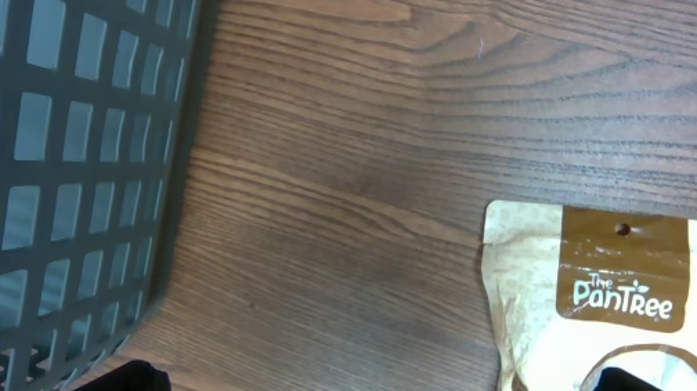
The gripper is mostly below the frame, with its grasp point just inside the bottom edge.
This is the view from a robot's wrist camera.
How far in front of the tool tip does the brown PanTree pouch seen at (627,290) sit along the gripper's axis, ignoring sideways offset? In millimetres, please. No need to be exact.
136 mm

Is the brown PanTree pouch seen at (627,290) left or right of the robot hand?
right

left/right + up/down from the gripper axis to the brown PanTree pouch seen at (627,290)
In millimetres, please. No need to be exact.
right: 139 mm, down: 67 mm

